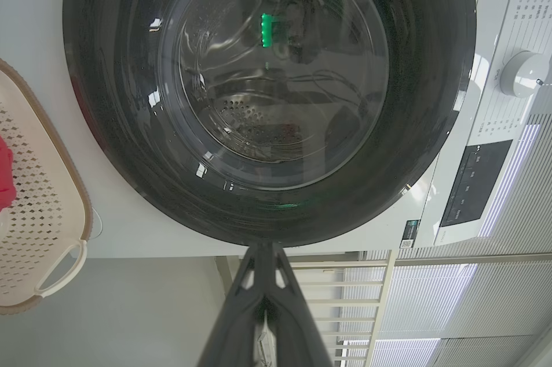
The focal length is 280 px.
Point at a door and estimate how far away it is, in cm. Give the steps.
Pixel: (134, 162)
Endpoints: (91, 123), (453, 123)
Apparent size = 453 − 91 = 362 px
Actual size ≈ 45.0 cm
Depth = focal length × actual size / apparent size = 280 × 45.0 / 362 = 34.8 cm
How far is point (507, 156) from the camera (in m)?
0.401
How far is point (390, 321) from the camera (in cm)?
212.8
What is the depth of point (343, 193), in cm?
40.4
